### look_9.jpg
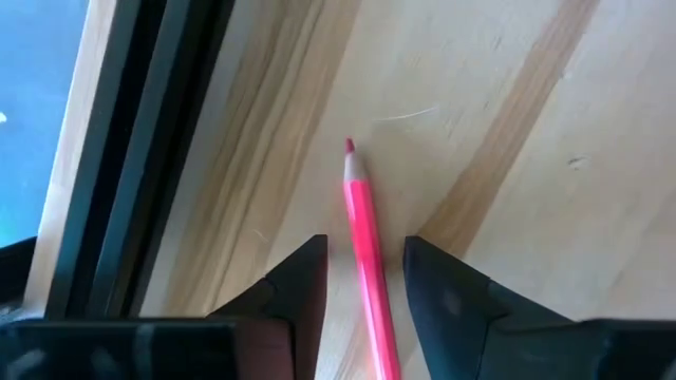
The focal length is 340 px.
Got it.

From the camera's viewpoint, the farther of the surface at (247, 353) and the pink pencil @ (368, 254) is the pink pencil @ (368, 254).
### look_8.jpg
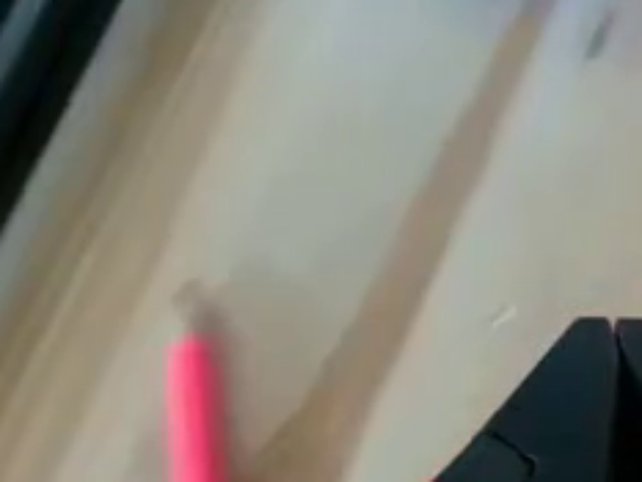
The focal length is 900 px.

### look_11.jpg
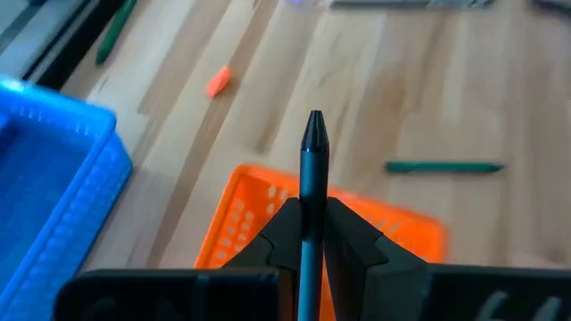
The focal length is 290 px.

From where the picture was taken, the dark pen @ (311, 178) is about 94 mm away.
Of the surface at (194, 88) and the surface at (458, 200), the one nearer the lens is the surface at (458, 200).
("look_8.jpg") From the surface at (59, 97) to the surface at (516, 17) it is 103 mm.
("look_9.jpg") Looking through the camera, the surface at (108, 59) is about 82 mm away.
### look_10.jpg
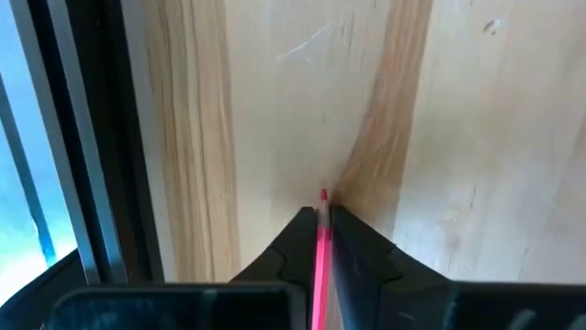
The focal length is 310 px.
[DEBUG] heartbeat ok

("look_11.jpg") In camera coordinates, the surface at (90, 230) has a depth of 182 mm.
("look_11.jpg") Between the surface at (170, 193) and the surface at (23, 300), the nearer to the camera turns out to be the surface at (23, 300).
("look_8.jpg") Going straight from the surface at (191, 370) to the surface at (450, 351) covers 54 mm.
